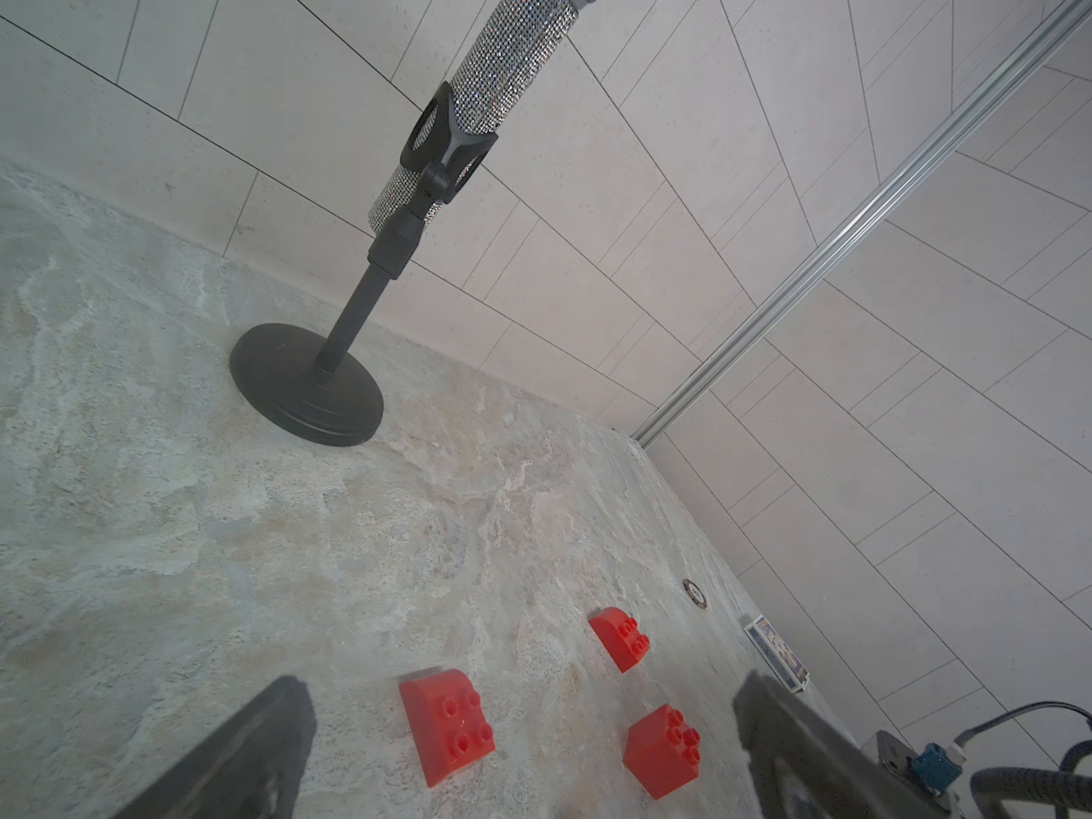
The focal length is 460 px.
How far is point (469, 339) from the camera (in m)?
0.58
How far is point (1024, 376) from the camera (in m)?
0.60
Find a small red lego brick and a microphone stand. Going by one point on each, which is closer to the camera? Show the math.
Small red lego brick: at (444, 706), depth ≈ 22.1 cm
Microphone stand: at (298, 377), depth ≈ 31.6 cm
Depths: 22.1 < 31.6
Answer: small red lego brick
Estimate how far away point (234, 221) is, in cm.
39.1
